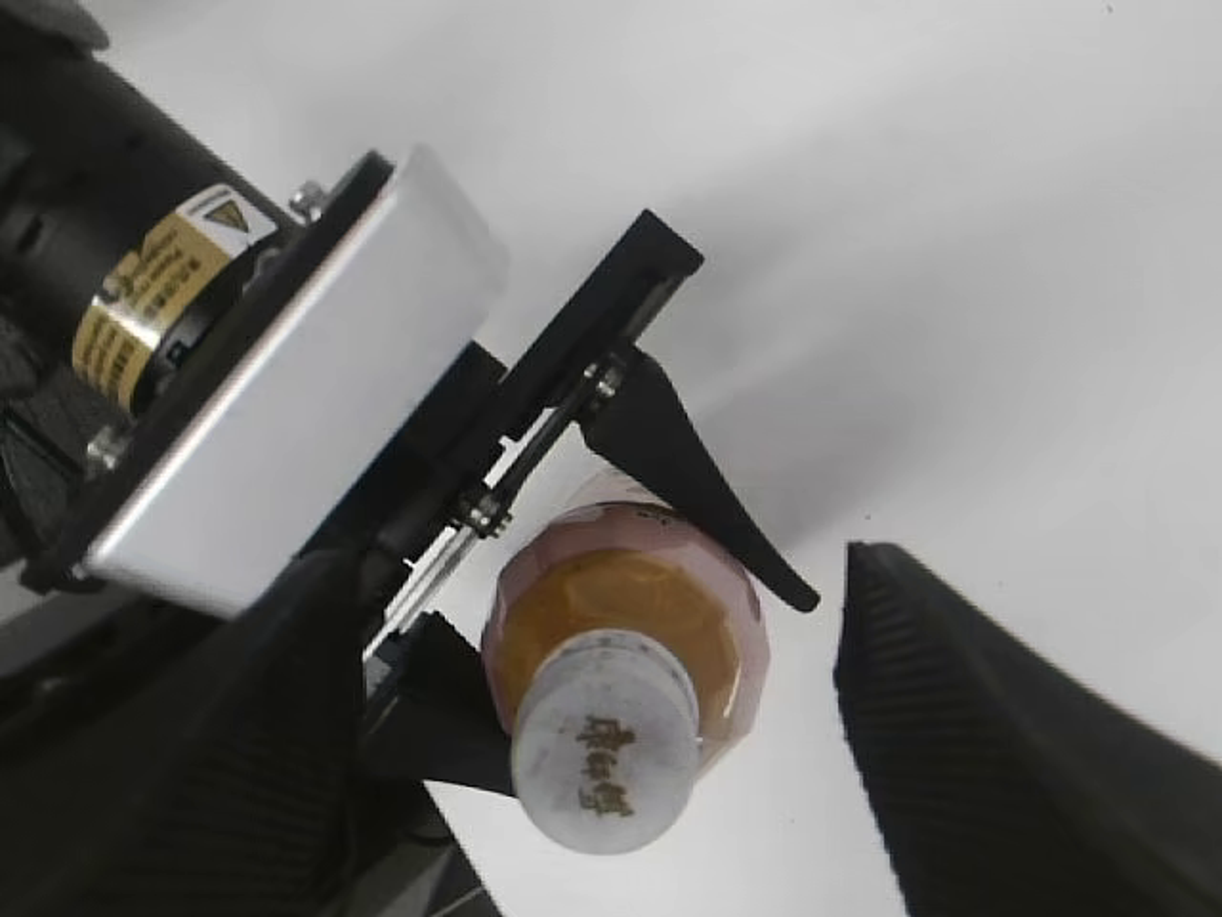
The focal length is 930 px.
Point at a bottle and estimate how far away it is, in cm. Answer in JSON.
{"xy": [625, 640], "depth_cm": 16.8}
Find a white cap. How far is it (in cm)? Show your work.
Pixel: (608, 717)
Opposite edges: (514, 741), (697, 741)
Size in the image = 697 - 514 = 183 px
Real size ~ 3.0 cm
Depth = focal length * real size / size in the image = 930 * 3.0 / 183 = 15.2 cm
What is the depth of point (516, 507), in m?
0.375
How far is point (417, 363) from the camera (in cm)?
13.6
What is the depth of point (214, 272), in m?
0.177
